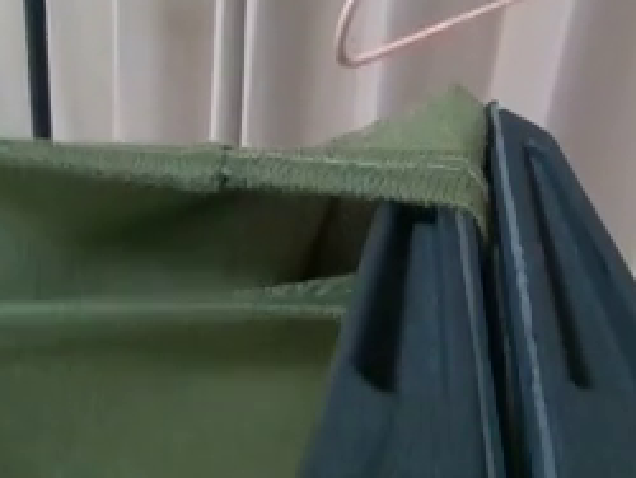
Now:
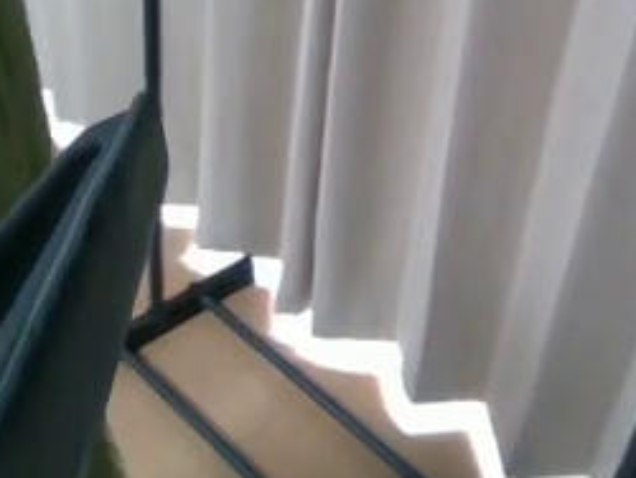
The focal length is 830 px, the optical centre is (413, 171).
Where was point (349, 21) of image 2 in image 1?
[255, 122]
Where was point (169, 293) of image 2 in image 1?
hidden
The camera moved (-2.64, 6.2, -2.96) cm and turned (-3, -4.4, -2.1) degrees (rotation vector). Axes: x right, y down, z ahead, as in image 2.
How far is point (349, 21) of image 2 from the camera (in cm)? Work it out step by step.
Match in image 1: (255, 122)
Lens distortion: small
Without the rotation = (255, 122) rotated by (3, 4.4, 2.1) degrees = (322, 74)
Shift in y = 74 - 21 = 53 px
Pixels from centre = 74 - 171 = -97 px
Depth = (focal length * move down - pixels from centre * move ahead) / shift = (830 * 6.2 - (-97) * (-2.96)) / 53 = (5146 - 287.12) / 53 = 4858.88 / 53 = 91.7 cm
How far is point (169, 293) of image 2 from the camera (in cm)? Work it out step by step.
Match in image 1: hidden, so can't triangulate
Depth: about 129.0 cm
